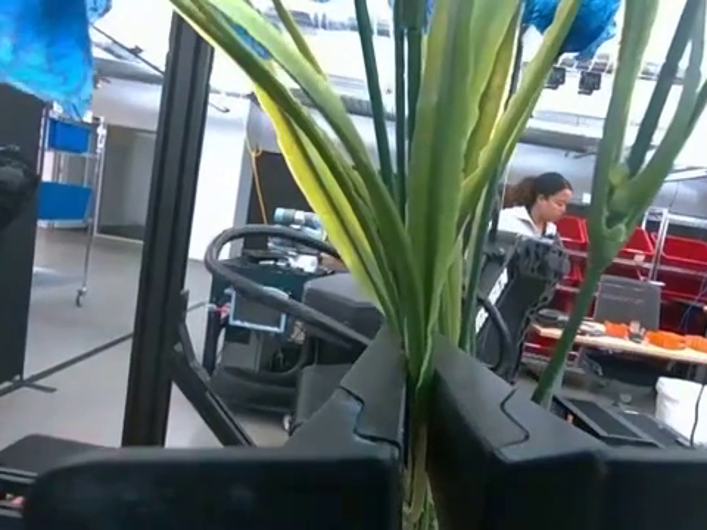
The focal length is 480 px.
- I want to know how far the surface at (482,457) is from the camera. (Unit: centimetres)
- Around 6.1 cm.
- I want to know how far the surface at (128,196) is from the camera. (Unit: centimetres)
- Around 488.5 cm.
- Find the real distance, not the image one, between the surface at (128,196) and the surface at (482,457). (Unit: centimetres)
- Around 539.3 cm.
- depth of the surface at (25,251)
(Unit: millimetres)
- Around 2617 mm.
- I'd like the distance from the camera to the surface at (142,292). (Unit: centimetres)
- Around 48.8 cm.
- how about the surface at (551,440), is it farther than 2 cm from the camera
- Yes.
